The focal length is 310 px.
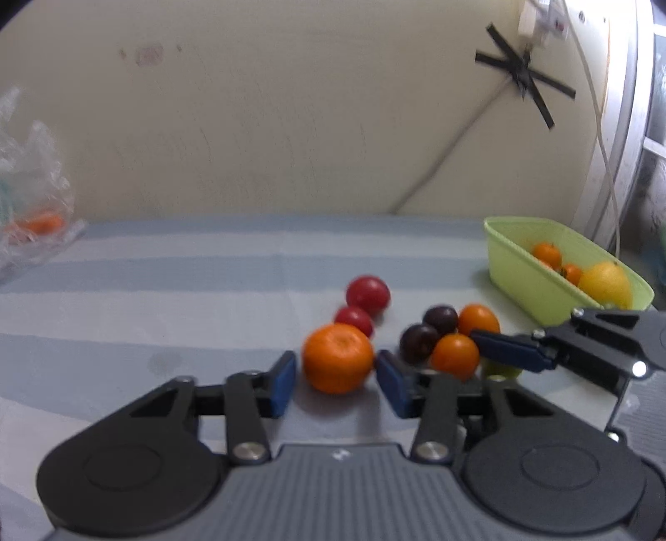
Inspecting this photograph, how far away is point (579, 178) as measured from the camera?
0.456 m

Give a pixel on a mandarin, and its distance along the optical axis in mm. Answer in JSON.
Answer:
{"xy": [336, 358], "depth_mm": 147}

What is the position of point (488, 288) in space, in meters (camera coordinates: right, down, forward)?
(0.139, 0.002, 0.273)

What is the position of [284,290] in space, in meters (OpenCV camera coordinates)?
(-0.045, 0.003, 0.241)

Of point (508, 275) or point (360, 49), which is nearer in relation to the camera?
point (508, 275)

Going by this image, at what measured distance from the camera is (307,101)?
32.0 cm

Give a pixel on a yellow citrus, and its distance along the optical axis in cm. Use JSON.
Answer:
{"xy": [605, 283], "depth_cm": 20.8}

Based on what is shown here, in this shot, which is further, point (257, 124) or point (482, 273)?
point (257, 124)

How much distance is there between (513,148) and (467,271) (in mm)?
269

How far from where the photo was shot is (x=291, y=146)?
34.9 centimetres

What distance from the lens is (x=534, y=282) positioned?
0.220 m

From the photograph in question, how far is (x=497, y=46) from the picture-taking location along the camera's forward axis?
299 mm

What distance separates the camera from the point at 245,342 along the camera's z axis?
190 millimetres

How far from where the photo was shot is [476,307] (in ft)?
0.658

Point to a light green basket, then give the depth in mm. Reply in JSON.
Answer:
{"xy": [520, 266], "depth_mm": 232}

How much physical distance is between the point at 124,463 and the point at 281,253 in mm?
255

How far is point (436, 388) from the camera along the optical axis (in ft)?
0.299

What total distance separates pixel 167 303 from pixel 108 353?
6.3 cm

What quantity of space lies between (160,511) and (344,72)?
1.313 feet

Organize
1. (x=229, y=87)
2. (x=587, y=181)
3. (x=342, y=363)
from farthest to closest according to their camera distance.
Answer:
(x=587, y=181), (x=229, y=87), (x=342, y=363)
